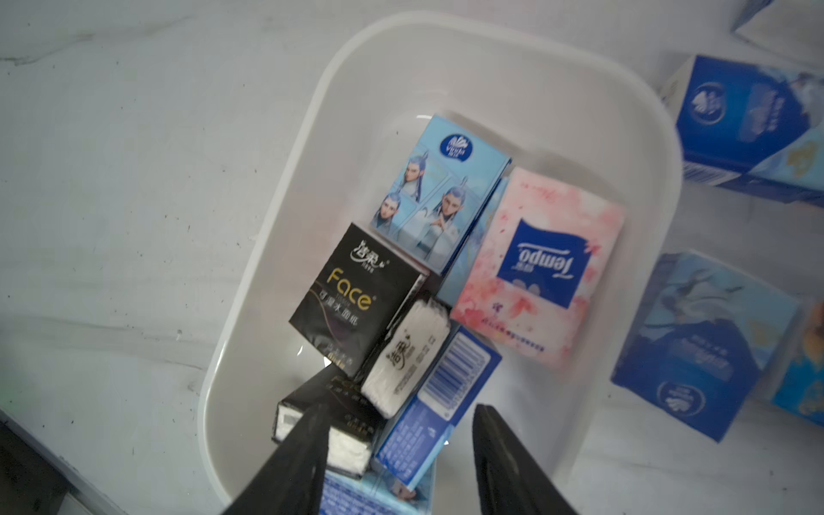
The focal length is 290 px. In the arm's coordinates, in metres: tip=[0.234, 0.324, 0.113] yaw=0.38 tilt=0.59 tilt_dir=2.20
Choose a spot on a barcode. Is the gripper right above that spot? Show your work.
Barcode: pixel (440, 392)
Where the gripper would land: (416, 388)
Gap right in the image ≈ 0.011 m
Gap up in the image ≈ -0.002 m
Image right, in the arm's axes = (cos(yaw), sin(yaw)) = (cos(0.38), sin(0.38)) = (0.929, 0.371)
Image up, in the arm's axes = (-sin(yaw), cos(yaw)) = (-0.371, 0.929)
Move = gap right × image right + gap up × image up = 0.011 × (0.929, 0.371) + (-0.002) × (-0.371, 0.929) = (0.011, 0.002) m
Goal = tip + move = (0.234, 0.324) + (0.011, 0.002) = (0.245, 0.326) m
Length of the move = √(0.011² + 0.002²) = 0.011 m
Lined up (within 0.02 m)? 0.011 < 0.02, so yes
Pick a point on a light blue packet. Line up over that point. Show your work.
Light blue packet: pixel (438, 191)
Where the gripper would land: (416, 388)
Gap right in the image ≈ 0.010 m
Gap up in the image ≈ 0.093 m
Image right, in the arm's axes = (cos(yaw), sin(yaw)) = (cos(0.38), sin(0.38)) = (0.929, 0.371)
Image up, in the arm's axes = (-sin(yaw), cos(yaw)) = (-0.371, 0.929)
Move = gap right × image right + gap up × image up = 0.010 × (0.929, 0.371) + 0.093 × (-0.371, 0.929) = (-0.025, 0.090) m
Goal = tip + move = (0.234, 0.324) + (-0.025, 0.090) = (0.209, 0.414) m
Length of the move = √((-0.025)² + 0.090²) = 0.093 m
Lined up to begin with (within 0.02 m)? 0.093 ≥ 0.02, so no
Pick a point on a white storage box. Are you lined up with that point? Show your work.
White storage box: pixel (489, 62)
Where the gripper would land: (416, 388)
Gap right in the image ≈ 0.036 m
Gap up in the image ≈ 0.144 m
Image right, in the arm's axes = (cos(yaw), sin(yaw)) = (cos(0.38), sin(0.38)) = (0.929, 0.371)
Image up, in the arm's axes = (-sin(yaw), cos(yaw)) = (-0.371, 0.929)
Move = gap right × image right + gap up × image up = 0.036 × (0.929, 0.371) + 0.144 × (-0.371, 0.929) = (-0.020, 0.147) m
Goal = tip + move = (0.234, 0.324) + (-0.020, 0.147) = (0.214, 0.471) m
Length of the move = √((-0.020)² + 0.147²) = 0.148 m
Lined up (within 0.02 m)? 0.148 ≥ 0.02, so no
